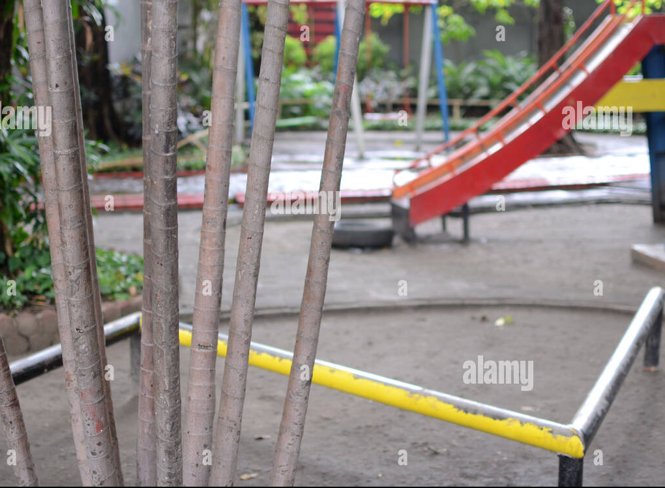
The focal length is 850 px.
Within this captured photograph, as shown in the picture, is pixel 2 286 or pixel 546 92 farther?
pixel 546 92

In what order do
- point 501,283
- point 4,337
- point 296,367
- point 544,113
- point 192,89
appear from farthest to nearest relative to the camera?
point 192,89 > point 544,113 > point 501,283 > point 4,337 > point 296,367

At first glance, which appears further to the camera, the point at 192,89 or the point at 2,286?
the point at 192,89

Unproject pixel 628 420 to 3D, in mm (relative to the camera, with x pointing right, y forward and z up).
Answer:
(1279, 3723, -763)

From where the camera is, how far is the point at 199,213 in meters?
9.12

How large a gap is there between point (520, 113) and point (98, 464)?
658 cm

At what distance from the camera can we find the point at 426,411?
2.81 metres

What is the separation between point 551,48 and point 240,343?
1203 cm

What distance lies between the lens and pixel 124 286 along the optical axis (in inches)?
199

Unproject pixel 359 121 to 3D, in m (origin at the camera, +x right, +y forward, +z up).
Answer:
(0.41, 12.93, 1.87)

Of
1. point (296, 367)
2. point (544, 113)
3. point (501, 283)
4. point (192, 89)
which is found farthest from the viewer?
point (192, 89)

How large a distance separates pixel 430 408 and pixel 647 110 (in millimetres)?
5902

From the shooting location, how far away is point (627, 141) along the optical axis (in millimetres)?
16100

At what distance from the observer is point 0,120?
186 inches

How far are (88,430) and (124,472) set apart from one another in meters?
1.42

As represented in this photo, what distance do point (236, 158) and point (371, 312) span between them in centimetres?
684

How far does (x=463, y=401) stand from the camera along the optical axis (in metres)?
2.77

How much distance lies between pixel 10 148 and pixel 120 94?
9.38 metres

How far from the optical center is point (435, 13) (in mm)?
12744

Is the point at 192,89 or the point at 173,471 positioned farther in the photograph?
the point at 192,89

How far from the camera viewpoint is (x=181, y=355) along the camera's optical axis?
4628 millimetres

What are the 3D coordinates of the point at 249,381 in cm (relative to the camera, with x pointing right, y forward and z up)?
(-42, 427, -69)

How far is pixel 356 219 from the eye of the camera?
343 inches
